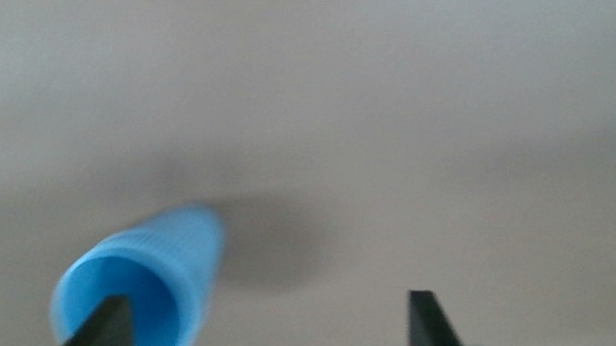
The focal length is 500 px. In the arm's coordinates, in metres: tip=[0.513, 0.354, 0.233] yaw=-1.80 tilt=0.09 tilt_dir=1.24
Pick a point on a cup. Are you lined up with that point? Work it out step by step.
Cup: at (143, 290)
Where the gripper would land: (312, 167)
Gap right in the image ~ -0.105 m
Gap up in the image ~ -0.065 m
Image right, in the arm's axes = (cos(yaw), sin(yaw)) = (cos(-1.80), sin(-1.80)) = (-0.227, -0.974)
Image up, in the arm's axes = (-sin(yaw), cos(yaw)) = (0.974, -0.227)
Move = gap right * image right + gap up * image up = -0.105 * (-0.227, -0.974) + (-0.065) * (0.974, -0.227) = (-0.039, 0.117) m
Target = tip + move = (0.513, 0.354) + (-0.039, 0.117) = (0.474, 0.471) m
Length of the move = sqrt((-0.039)**2 + 0.117**2) = 0.123 m
Lined up (within 0.02 m)? 0.123 >= 0.02, so no
